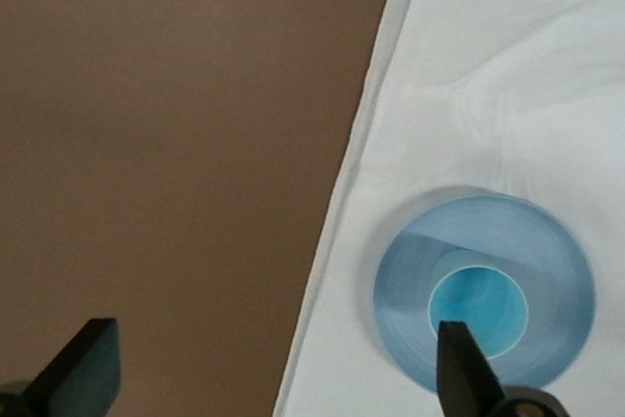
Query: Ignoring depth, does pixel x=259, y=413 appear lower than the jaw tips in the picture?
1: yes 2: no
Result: 1
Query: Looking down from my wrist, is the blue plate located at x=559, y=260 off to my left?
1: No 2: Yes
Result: 1
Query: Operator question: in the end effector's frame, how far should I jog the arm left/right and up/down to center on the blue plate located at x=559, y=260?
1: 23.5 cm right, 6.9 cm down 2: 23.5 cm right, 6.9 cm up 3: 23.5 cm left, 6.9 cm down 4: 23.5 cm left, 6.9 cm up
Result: 1
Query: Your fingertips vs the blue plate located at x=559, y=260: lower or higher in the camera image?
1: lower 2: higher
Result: 1
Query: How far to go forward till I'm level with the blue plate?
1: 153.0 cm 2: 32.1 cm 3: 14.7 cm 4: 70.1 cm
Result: 2
